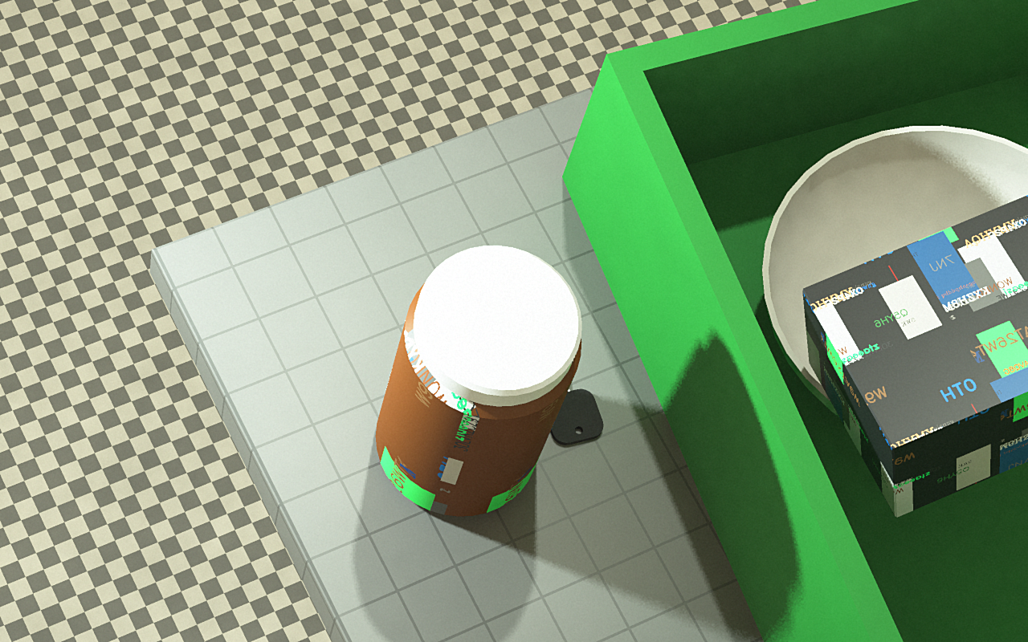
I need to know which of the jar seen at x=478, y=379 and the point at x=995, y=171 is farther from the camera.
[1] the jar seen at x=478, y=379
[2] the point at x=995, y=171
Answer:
2
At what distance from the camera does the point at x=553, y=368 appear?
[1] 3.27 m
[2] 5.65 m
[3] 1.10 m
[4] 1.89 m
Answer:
3
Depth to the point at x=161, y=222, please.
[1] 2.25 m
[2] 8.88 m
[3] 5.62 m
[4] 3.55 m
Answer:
1
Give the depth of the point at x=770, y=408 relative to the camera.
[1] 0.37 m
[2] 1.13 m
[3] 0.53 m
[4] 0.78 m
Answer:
2
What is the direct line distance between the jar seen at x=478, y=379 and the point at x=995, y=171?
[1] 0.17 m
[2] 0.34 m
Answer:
2
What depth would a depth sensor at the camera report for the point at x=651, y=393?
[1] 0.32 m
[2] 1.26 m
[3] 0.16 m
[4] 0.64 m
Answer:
2
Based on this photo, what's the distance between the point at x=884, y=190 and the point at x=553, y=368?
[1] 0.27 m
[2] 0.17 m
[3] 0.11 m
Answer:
1
